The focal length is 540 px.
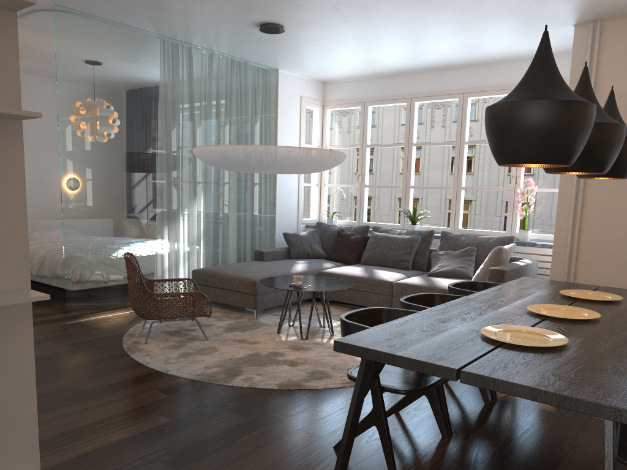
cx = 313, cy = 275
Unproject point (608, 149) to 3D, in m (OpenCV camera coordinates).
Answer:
(1.39, -0.60, 2.55)

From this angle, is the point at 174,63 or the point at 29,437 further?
the point at 174,63

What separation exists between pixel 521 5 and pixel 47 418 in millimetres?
4476

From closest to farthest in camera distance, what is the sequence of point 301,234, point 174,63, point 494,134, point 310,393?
point 494,134
point 310,393
point 174,63
point 301,234

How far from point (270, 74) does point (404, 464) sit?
5.44 metres

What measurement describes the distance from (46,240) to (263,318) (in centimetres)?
318

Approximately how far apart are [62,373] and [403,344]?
2.61m

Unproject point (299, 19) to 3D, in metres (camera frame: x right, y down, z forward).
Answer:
(-0.12, -2.28, 4.81)

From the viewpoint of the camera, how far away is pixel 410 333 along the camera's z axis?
2369mm

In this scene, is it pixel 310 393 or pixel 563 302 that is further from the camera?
pixel 310 393

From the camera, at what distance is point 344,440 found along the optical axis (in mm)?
2324

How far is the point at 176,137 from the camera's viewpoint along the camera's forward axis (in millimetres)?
5742

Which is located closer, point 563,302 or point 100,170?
point 563,302

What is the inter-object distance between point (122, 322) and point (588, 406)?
4351mm

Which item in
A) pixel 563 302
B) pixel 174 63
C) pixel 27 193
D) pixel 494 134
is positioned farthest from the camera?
pixel 27 193

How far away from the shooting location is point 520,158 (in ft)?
6.83

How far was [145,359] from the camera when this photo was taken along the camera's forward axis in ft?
13.2

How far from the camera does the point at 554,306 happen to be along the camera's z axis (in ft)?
9.85

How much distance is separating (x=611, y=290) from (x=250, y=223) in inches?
167

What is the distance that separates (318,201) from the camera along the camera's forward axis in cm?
779

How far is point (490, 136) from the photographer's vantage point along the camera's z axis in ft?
7.13

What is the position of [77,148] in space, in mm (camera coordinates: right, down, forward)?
(-2141, -1155, 4911)

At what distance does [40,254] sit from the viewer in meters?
6.05
